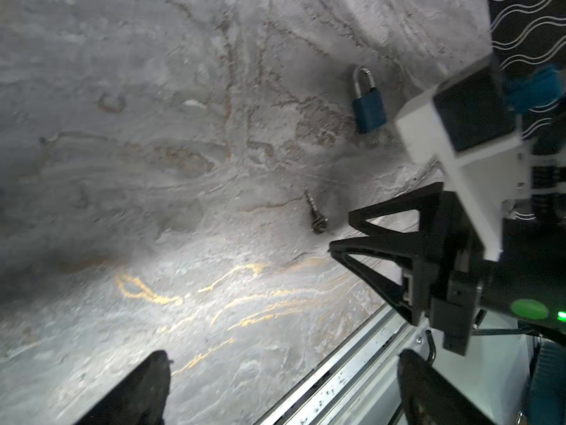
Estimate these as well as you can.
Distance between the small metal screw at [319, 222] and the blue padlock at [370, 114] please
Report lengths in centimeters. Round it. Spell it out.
twelve centimetres

